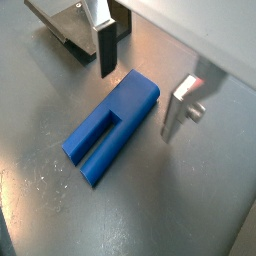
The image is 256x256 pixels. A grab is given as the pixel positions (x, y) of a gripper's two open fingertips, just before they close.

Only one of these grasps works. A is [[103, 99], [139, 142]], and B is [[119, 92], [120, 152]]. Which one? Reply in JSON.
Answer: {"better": "A", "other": "too_narrow"}

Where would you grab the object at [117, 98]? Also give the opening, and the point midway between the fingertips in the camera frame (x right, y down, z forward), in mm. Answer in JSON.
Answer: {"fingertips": [[95, 105], [140, 145]], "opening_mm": 61, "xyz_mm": [-9, -4, 159]}

